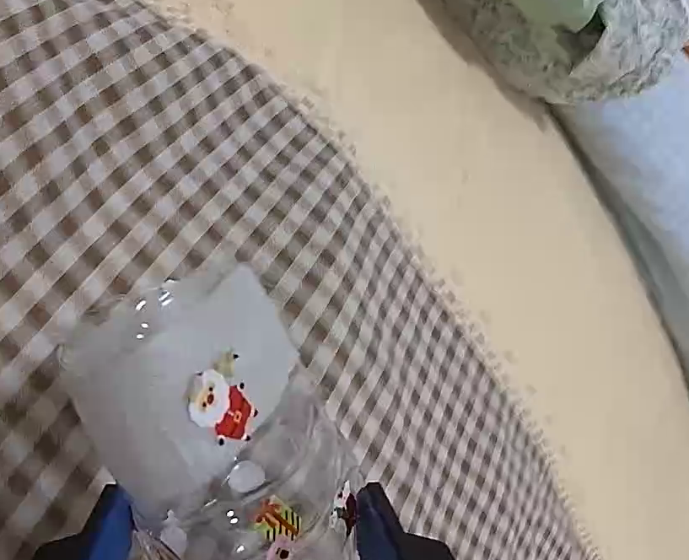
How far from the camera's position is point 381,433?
0.611 feet

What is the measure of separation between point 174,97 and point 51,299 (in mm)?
89

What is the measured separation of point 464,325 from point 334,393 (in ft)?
0.34

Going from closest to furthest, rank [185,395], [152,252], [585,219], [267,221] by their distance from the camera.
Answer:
[185,395] < [152,252] < [267,221] < [585,219]

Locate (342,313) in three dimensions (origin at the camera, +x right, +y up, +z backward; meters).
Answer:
(-0.001, -0.012, -0.193)

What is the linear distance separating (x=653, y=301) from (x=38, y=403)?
2.838 ft

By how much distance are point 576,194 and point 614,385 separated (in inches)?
8.99

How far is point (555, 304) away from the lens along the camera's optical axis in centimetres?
37.2

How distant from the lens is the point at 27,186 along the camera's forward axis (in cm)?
12.1

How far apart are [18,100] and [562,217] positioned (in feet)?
1.52

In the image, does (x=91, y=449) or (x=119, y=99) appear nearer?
(x=91, y=449)

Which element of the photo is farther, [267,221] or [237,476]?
[267,221]

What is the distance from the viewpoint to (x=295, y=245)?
0.19 metres

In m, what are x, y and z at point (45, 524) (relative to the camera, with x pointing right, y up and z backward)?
(-0.068, -0.055, -0.096)

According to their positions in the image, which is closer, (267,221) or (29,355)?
(29,355)

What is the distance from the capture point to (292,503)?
10.5 cm

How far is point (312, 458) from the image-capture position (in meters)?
0.11

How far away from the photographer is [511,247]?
343mm

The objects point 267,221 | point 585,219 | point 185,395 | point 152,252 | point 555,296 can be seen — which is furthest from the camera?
point 585,219

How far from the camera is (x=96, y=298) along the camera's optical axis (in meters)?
0.13

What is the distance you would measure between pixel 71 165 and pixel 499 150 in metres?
0.35

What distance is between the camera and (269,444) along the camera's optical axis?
10.5 centimetres

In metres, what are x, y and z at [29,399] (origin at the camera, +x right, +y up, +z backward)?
(-0.074, -0.027, -0.104)
